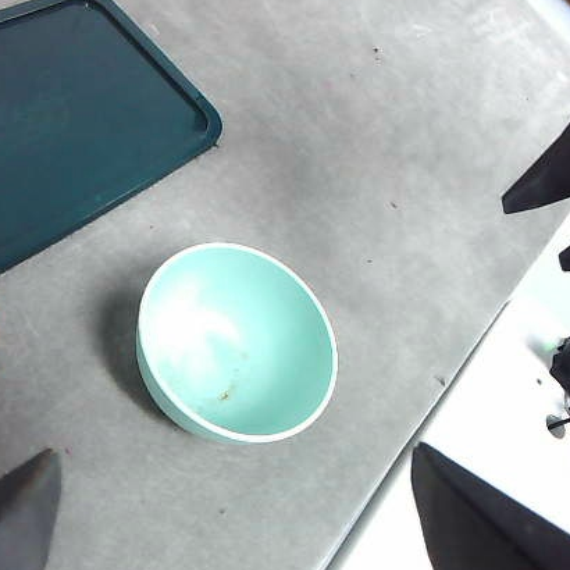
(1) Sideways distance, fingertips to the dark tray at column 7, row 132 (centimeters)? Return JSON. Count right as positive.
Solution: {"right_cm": -15.0}
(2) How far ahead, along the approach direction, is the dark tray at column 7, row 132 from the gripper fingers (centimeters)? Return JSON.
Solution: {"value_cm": 31.8}
